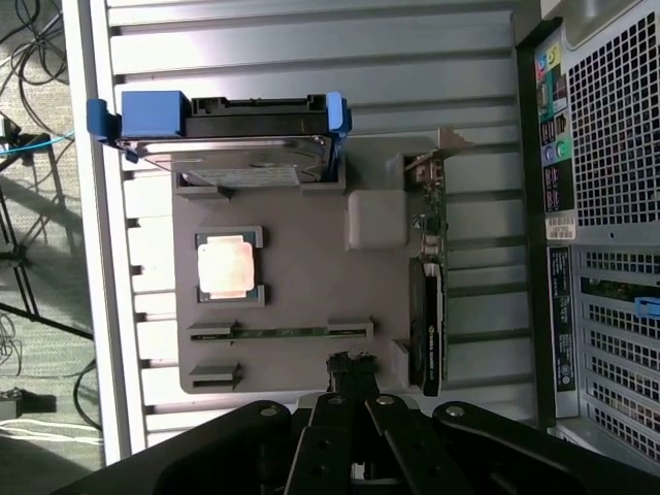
> Pick the nearer of the spot at 555,276 and the spot at 65,179.
spot at 555,276
> Please report the distance between the lens and the spot at 611,377. [cm]
29.0
> What's the distance between the spot at 65,179 and the spot at 611,377 (cm)?
133.8
> Could you estimate how much farther the spot at 32,22 is from the camera than the spot at 639,107 (cm)?
93.7
